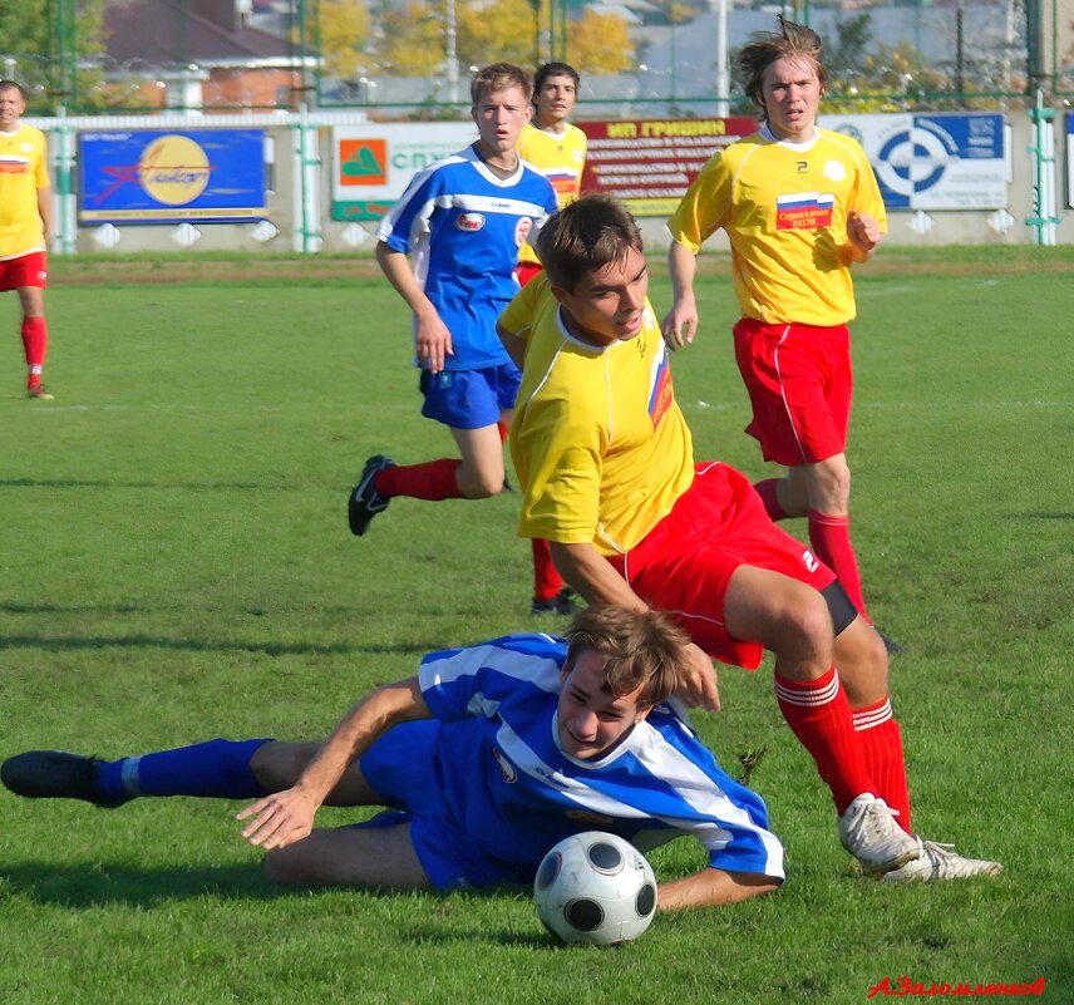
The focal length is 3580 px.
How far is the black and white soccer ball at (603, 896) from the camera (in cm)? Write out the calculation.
Edges: (533, 889), (657, 889)
Actual size: about 25.9 cm
Size in pixels = 657 - 533 = 124 px
Depth = focal length * actual size / size in pixels = 3580 * 25.9 / 124 = 747.8 cm
